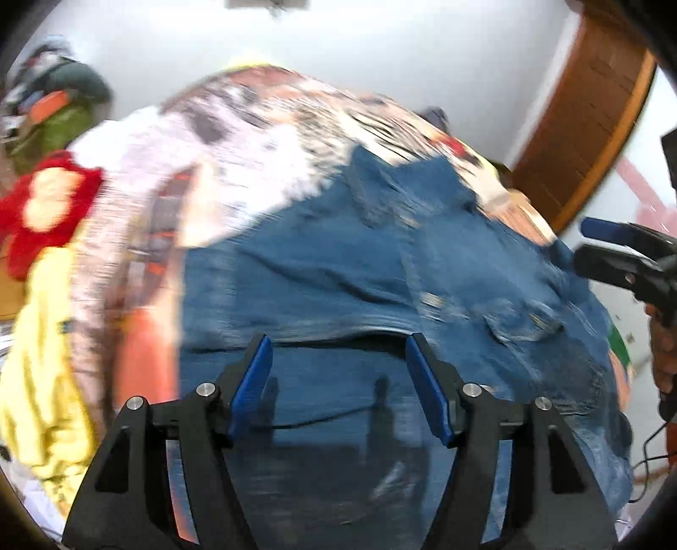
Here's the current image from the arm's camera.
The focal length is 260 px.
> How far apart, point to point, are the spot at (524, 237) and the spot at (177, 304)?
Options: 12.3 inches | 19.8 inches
19.8 inches
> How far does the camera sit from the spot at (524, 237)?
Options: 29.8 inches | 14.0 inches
14.0 inches
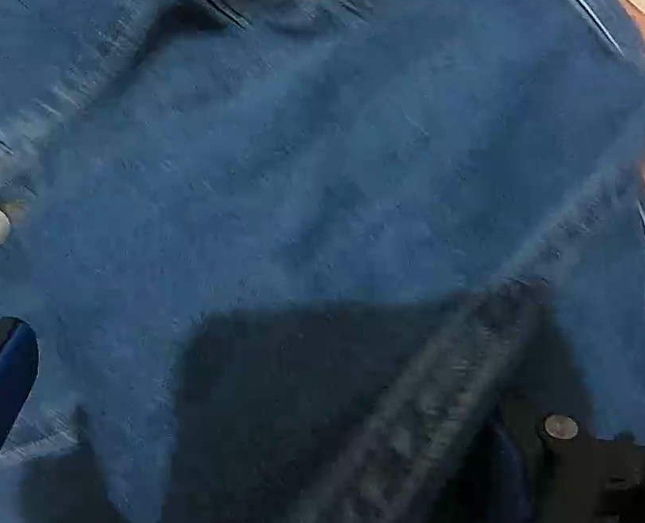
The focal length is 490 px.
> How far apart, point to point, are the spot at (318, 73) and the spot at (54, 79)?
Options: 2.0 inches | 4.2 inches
4.2 inches
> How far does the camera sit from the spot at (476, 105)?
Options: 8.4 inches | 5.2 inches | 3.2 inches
5.2 inches
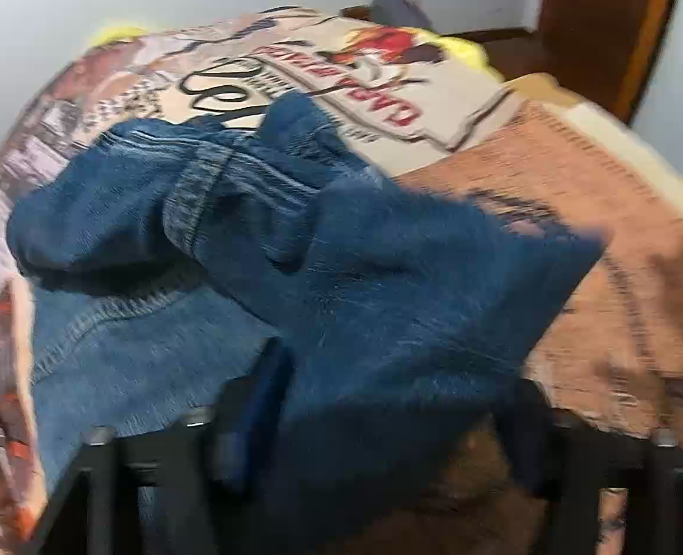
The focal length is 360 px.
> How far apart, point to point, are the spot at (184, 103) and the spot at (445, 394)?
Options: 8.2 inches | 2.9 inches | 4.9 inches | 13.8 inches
13.8 inches
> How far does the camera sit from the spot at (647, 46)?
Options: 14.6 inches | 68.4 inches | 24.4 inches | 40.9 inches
24.4 inches
